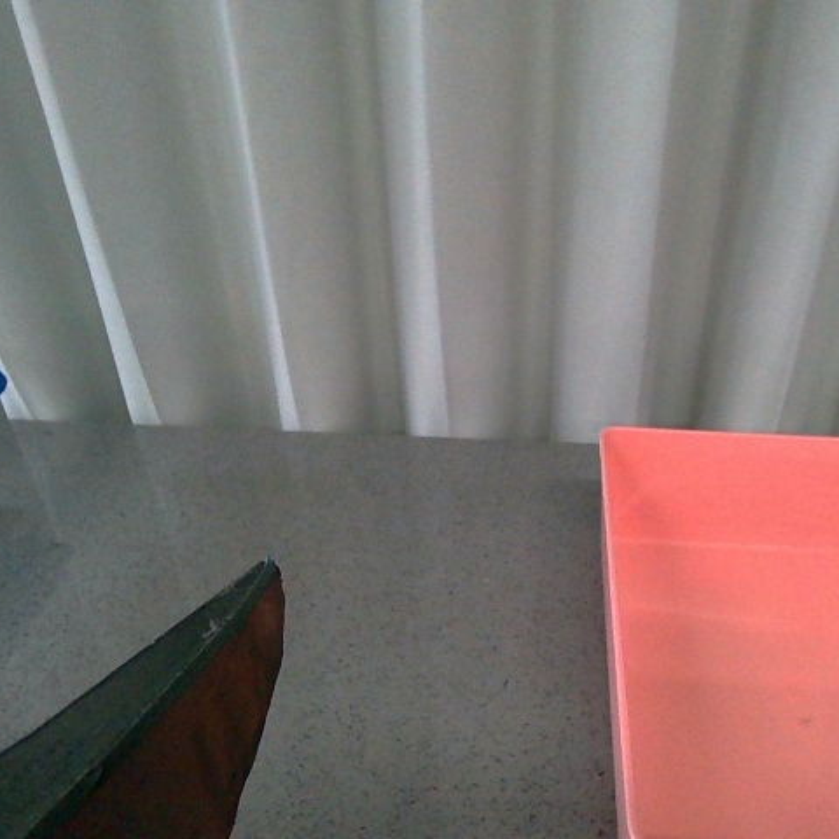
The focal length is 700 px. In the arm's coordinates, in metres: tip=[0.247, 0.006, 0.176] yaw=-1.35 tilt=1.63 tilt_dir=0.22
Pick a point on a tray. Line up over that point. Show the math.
Tray: at (754, 729)
Spot straight below the gripper: below the picture
Offset right in the picture ~ 0.138 m
Offset up in the picture ~ 0.211 m
Picture right, in the arm's axes = (cos(yaw), sin(yaw)) = (cos(-1.35), sin(-1.35)) = (0.219, -0.976)
Picture up, in the arm's axes = (-sin(yaw), cos(yaw)) = (0.976, 0.219)
Move = offset right * picture right + offset up * picture up = 0.138 * (0.219, -0.976) + 0.211 * (0.976, 0.219) = (0.236, -0.088) m
New position = tip + move = (0.247, 0.006) + (0.236, -0.088) = (0.483, -0.082) m
Distance to move = sqrt(0.236**2 + (-0.088)**2) = 0.252 m
Lined up before the move (within 0.02 m)? 0.252 >= 0.02, so no
